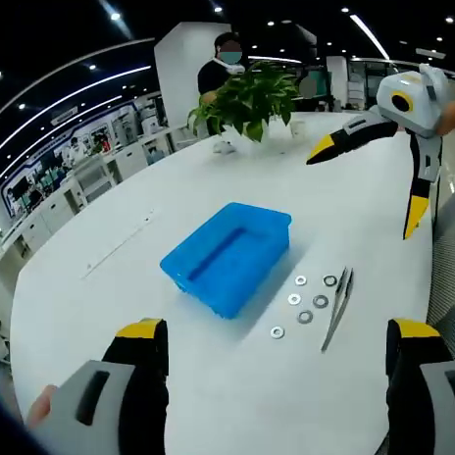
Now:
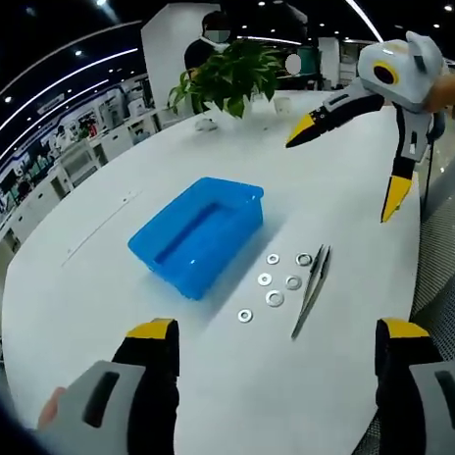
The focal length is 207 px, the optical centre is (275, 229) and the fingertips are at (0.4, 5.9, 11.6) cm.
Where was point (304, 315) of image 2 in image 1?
[332, 331]
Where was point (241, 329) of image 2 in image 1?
[274, 345]
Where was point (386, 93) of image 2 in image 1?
[401, 120]
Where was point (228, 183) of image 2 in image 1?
[258, 210]
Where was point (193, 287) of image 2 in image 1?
[228, 307]
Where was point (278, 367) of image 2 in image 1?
[309, 378]
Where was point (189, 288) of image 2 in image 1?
[224, 308]
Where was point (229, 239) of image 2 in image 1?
[261, 262]
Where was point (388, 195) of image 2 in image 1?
[409, 213]
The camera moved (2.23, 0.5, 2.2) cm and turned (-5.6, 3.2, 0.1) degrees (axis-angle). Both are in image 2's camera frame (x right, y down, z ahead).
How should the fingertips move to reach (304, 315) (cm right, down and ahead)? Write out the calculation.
In image 1: (332, 331)
Lens distortion: too large to triangulate
Depth by eye: about 19.8 cm
Right of the camera: about 3.0 cm
Down from the camera: about 8.8 cm
From the fingertips = (right, down, depth) - fingertips = (3.0, 8.8, 19.8) - (0.4, 5.9, 11.6) = (2.6, 2.9, 8.2) cm
Is that point where the fingertips would close? no
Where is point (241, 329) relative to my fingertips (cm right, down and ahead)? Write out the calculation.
In image 1: (274, 345)
Lens distortion: too large to triangulate
Depth by eye: about 19.1 cm
Right of the camera: about -3.4 cm
Down from the camera: about 10.2 cm
From the fingertips = (right, down, depth) - fingertips = (-3.4, 10.2, 19.1) - (0.4, 5.9, 11.6) = (-3.8, 4.3, 7.5) cm
Is that point where the fingertips would close? no
